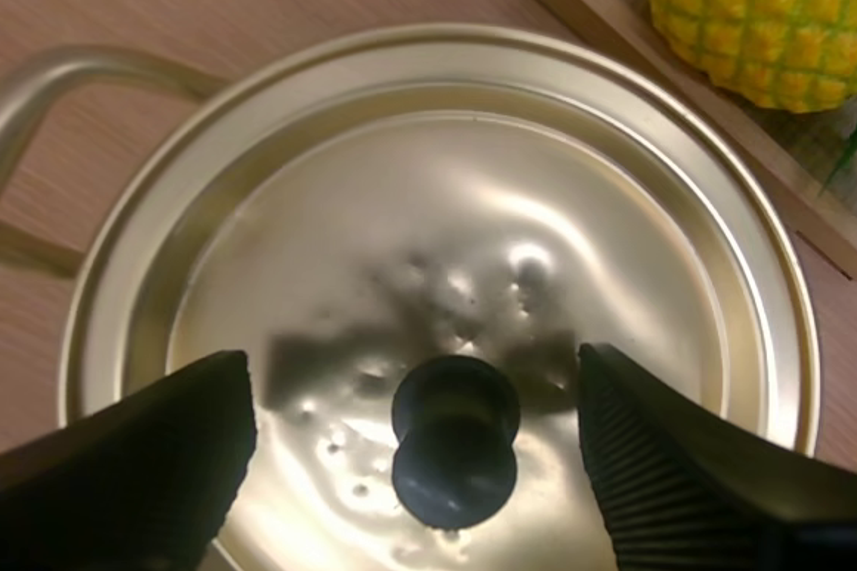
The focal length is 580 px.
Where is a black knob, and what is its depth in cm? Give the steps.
Position in the image: (454, 440)
Edges: (399, 443), (513, 443)
Apparent size = 513 - 399 = 114 px
True size ~ 2.0 cm
Distance = focal length * true size / apparent size = 580 * 2.0 / 114 = 10.2 cm
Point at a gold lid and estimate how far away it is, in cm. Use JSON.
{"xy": [444, 212], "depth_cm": 13.0}
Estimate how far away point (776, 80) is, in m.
0.15
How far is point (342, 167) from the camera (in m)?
0.13
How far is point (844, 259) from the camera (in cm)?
19.9
